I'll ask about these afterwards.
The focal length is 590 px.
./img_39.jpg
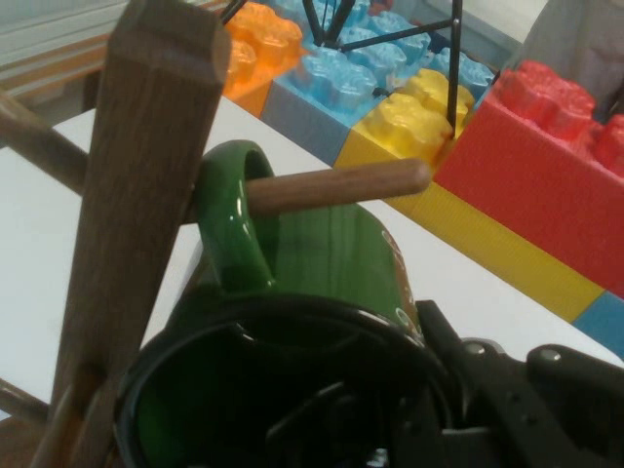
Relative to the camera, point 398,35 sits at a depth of 1.016 meters.
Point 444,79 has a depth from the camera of 1.082 meters.
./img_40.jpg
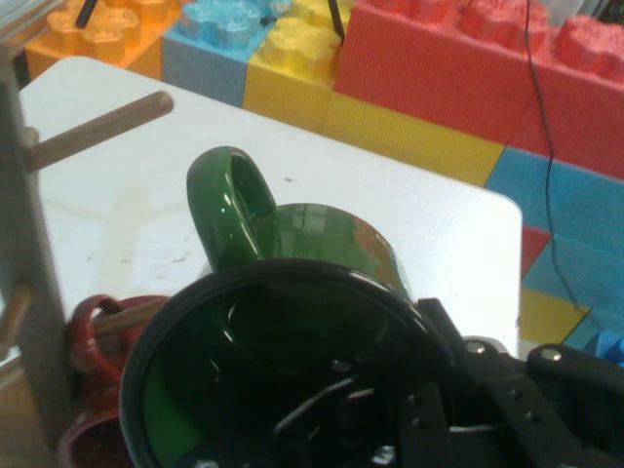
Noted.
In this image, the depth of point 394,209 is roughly 0.658 meters.
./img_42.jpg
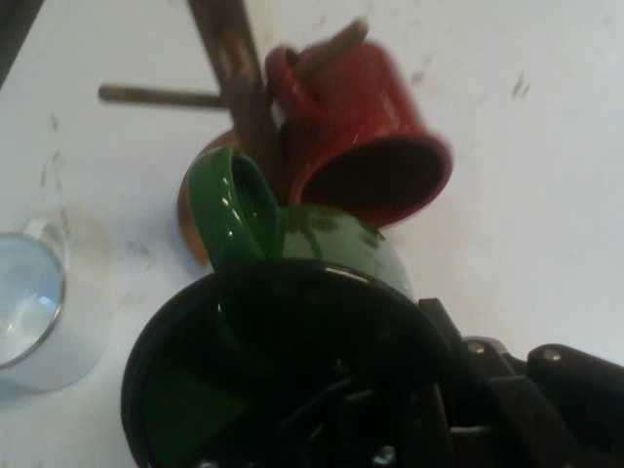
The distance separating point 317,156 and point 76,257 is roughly 0.231 meters.
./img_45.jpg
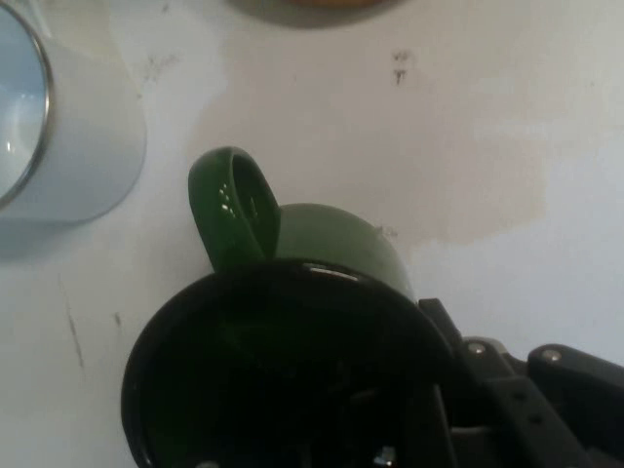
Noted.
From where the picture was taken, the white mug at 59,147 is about 0.216 meters away.
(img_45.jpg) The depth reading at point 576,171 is 0.249 meters.
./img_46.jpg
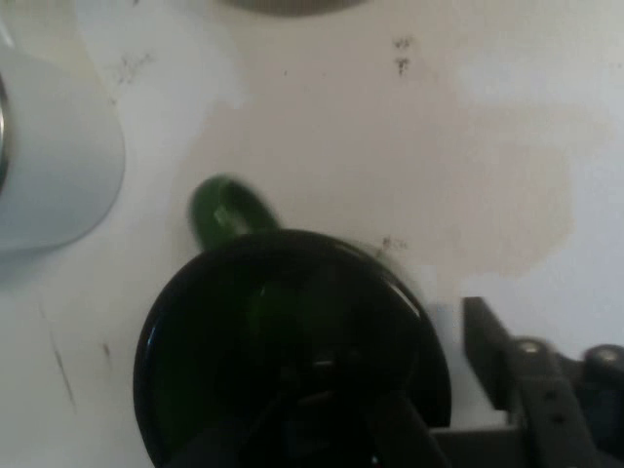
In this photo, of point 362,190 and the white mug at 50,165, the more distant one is point 362,190.
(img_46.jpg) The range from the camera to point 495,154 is 0.230 meters.
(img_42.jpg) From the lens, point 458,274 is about 0.414 meters away.
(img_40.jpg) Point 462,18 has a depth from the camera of 0.909 meters.
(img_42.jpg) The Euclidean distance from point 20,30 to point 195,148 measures 0.220 meters.
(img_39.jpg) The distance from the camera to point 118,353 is 0.175 meters.
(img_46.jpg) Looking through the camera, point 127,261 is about 0.265 meters away.
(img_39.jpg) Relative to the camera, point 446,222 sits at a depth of 0.923 meters.
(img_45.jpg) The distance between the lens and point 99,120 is 0.243 meters.
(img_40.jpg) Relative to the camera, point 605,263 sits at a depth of 1.073 meters.
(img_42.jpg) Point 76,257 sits 0.445 meters from the camera.
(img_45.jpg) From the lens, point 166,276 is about 0.286 meters away.
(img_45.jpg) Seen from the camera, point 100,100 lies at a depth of 0.247 meters.
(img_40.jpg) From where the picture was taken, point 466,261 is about 0.623 meters away.
